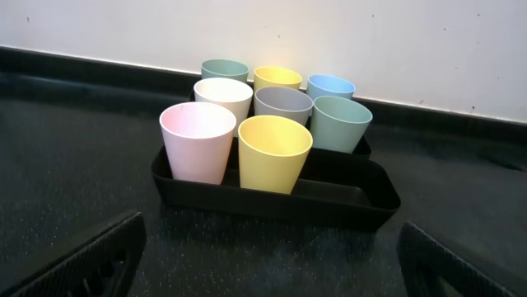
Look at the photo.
Question: Tell me the distance from the camera to the pink cup at (198, 123). Give it in cm. Tell me briefly.
Answer: Approximately 31.5 cm.

Question: Could you tell me the width of the yellow cup at (275, 139) (cm)? Tell me briefly.
Answer: 6.8 cm wide.

Question: Let me check the distance from the black tray at (352, 192) to the pink cup at (198, 123). Give it in cm. Tell me briefly.
Answer: I get 21.7 cm.

Question: i need the depth for the yellow cup at (275, 139)
Give it in cm. Tell me briefly.
Answer: 32.3 cm, roughly.

